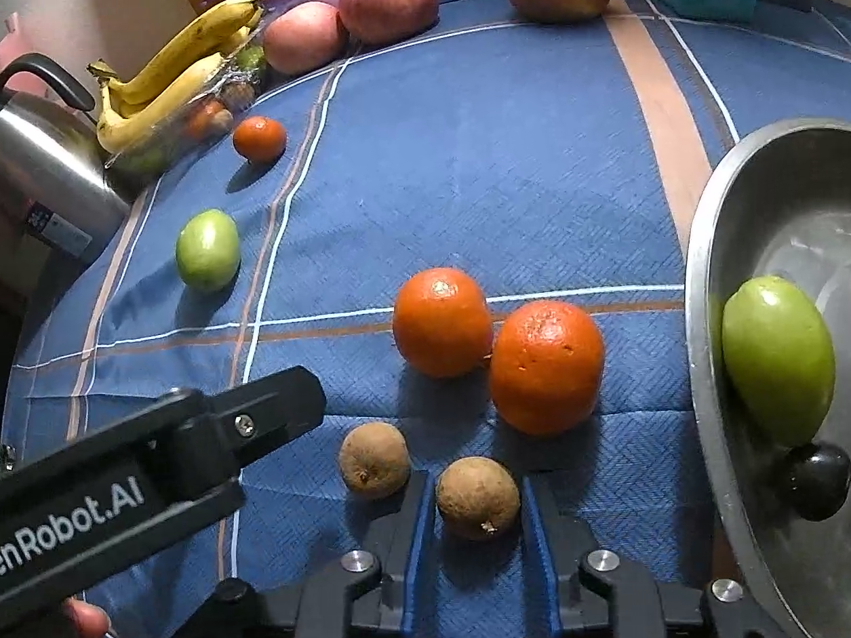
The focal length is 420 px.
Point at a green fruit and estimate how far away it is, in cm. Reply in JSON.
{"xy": [780, 357], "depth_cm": 9.3}
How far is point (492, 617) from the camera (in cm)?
12.3
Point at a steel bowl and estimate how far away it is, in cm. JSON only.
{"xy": [699, 289], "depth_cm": 10.6}
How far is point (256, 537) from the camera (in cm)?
15.3
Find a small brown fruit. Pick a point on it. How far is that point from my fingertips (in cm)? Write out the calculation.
Where the fingertips would meet: pixel (476, 491), depth ≈ 12.9 cm
Small brown fruit: pixel (479, 497), depth ≈ 11.7 cm
Ahead = object depth - fingertip depth = 11.7 - 12.9 = -1.2 cm
Right of the fingertips ≈ 0.1 cm
Down from the fingertips ≈ -0.2 cm
Total distance = sqrt(ahead^2 + right^2 + down^2) = sqrt((-1.2)^2 + 0.1^2 + (-0.2)^2) = 1.2 cm
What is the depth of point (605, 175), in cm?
15.6
